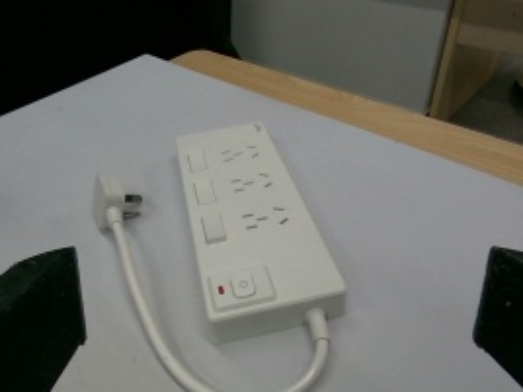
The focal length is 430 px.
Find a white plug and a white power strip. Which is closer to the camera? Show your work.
White plug: at (112, 197), depth ≈ 32.8 cm
White power strip: at (270, 275), depth ≈ 26.6 cm
Compare the depths: 26.6 < 32.8
Answer: white power strip
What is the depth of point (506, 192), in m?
0.34
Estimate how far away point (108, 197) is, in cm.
32.6
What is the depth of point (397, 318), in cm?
26.4
